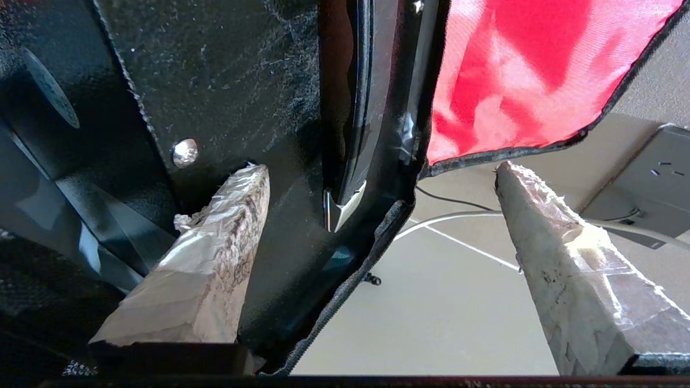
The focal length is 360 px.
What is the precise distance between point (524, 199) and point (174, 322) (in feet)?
0.32

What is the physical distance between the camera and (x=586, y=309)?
7.5 centimetres

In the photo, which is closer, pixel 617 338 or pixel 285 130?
pixel 617 338

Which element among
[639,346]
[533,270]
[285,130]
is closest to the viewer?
[639,346]

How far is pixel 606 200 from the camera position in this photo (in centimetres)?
42.7

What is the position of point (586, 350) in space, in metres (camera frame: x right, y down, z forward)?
(0.052, 0.034, 0.075)

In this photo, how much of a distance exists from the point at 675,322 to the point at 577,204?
0.46m

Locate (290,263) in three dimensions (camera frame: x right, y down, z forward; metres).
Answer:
(-0.028, 0.035, 0.182)

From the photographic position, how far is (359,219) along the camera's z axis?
0.768 feet

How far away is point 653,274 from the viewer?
17.94 inches

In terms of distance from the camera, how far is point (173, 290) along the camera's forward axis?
0.244 ft

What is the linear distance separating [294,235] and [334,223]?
3.3 centimetres

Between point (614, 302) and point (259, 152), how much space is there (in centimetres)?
11.0

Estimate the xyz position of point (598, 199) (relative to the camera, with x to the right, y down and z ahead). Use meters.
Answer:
(0.315, 0.007, 0.434)

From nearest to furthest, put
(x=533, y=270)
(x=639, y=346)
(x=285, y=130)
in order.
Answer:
(x=639, y=346) → (x=533, y=270) → (x=285, y=130)

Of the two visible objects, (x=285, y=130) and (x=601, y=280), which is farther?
(x=285, y=130)

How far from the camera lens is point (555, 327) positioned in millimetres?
87

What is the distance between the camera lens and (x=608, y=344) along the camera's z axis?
0.223 ft

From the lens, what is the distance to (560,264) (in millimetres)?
85

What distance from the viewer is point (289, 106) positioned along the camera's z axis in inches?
5.28

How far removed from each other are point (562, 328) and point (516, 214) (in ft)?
0.12

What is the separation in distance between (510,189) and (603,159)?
36.6 cm
